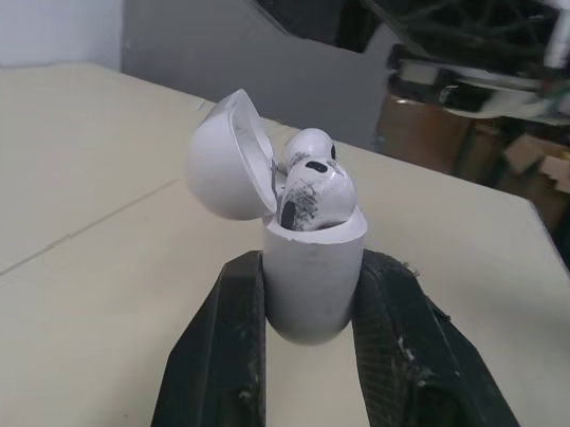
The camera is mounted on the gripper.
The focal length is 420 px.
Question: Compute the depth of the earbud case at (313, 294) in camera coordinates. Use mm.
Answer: Roughly 77 mm from the viewpoint.

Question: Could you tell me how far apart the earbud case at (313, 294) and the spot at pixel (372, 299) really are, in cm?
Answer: roughly 1.1 cm

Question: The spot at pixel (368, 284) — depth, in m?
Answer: Roughly 0.078 m.

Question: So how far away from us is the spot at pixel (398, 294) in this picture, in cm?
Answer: Depth: 7.2 cm.

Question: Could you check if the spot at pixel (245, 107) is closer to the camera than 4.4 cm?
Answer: No

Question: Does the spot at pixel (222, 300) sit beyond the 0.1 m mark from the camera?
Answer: No

